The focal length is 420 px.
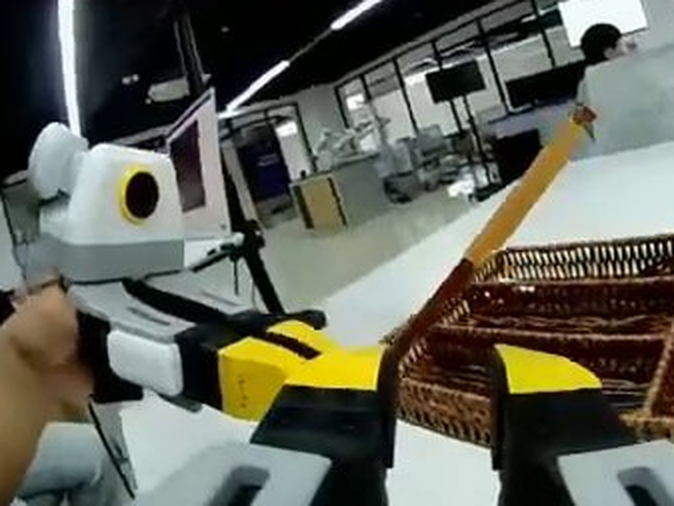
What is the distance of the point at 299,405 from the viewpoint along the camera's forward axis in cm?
8.1

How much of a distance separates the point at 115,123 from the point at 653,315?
6.463 m

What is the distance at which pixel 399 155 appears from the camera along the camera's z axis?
17.879ft

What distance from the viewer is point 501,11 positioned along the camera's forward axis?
4669 mm

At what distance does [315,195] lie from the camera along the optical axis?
532.8 centimetres

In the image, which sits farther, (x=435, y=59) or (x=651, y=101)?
(x=435, y=59)

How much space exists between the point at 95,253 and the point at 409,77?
5.797m

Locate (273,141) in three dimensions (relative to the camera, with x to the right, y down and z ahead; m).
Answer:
(-0.941, -1.548, 5.855)

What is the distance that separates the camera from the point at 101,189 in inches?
6.89

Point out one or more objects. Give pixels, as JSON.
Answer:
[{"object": "orange handle", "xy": [521, 199]}]

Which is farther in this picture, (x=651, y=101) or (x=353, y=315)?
(x=651, y=101)

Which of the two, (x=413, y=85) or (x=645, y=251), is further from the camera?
(x=413, y=85)

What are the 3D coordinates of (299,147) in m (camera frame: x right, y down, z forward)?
(-0.560, -1.474, 5.873)

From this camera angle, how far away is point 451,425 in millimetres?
298

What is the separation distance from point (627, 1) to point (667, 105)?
2097 mm

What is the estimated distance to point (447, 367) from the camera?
1.289ft

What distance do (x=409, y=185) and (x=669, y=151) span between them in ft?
15.691

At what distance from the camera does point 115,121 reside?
536.3cm
